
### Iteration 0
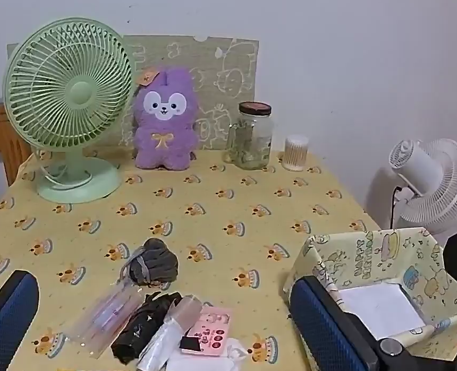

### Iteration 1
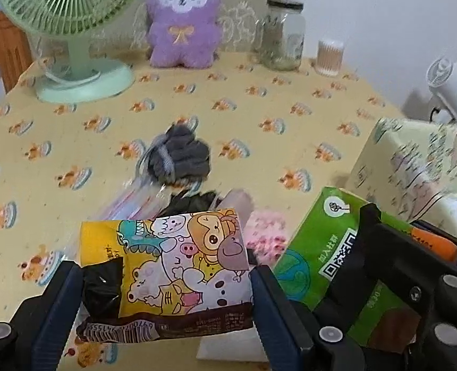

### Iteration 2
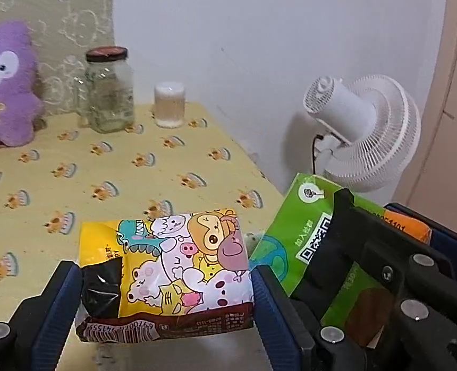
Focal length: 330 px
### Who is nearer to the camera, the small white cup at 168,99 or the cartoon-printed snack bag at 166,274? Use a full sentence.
Between the small white cup at 168,99 and the cartoon-printed snack bag at 166,274, the lens is nearest to the cartoon-printed snack bag.

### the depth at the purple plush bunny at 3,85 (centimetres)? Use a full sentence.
The depth of the purple plush bunny at 3,85 is 41 cm.

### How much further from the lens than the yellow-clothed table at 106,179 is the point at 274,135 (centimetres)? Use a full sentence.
The distance from the camera to the point at 274,135 minus the distance to the yellow-clothed table at 106,179 comes out to 43 cm.

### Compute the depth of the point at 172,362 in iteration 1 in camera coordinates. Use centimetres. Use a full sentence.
The point at 172,362 in iteration 1 is at a depth of 19 cm.

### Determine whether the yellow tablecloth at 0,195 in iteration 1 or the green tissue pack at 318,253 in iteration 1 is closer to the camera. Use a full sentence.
The yellow tablecloth at 0,195 in iteration 1 and the green tissue pack at 318,253 in iteration 1 differ in depth, and the closer of them is the green tissue pack.

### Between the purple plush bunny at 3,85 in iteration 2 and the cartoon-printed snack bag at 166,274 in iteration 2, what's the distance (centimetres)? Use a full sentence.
The 3D distance between the purple plush bunny at 3,85 in iteration 2 and the cartoon-printed snack bag at 166,274 in iteration 2 comes to 48 cm.

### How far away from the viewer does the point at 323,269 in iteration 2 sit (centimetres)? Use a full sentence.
The point at 323,269 in iteration 2 has a depth from the camera of 12 cm.

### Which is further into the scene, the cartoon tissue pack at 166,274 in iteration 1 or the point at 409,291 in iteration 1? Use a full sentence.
Comparing the point at 409,291 in iteration 1 and the cartoon tissue pack at 166,274 in iteration 1, the more distant object is the cartoon tissue pack at 166,274 in iteration 1.

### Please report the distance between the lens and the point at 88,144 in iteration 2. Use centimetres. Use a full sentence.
The depth of the point at 88,144 in iteration 2 is 49 cm.

